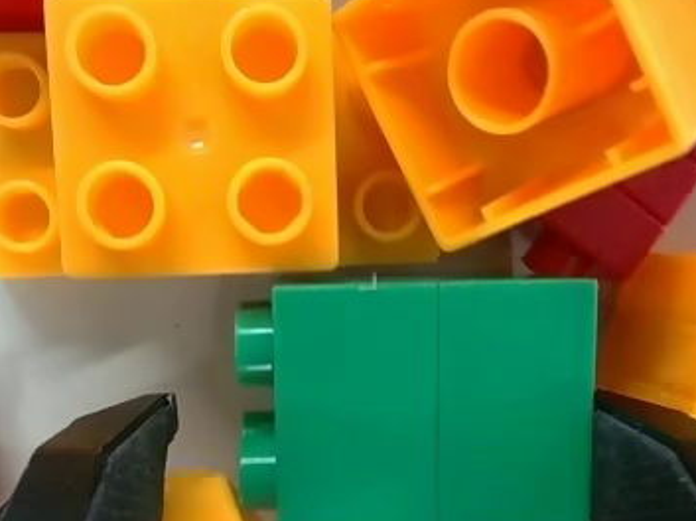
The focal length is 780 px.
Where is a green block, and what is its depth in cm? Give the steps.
Position in the image: (517, 336)
Endpoints: (438, 412), (592, 412)
Size in the image = 592 - 438 = 154 px
Physical size ≈ 1.8 cm
Depth = focal length · physical size / size in the image = 780 · 1.8 / 154 = 9.1 cm
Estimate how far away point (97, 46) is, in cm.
8.1
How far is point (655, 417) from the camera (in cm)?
8.7
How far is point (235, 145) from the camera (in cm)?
8.4
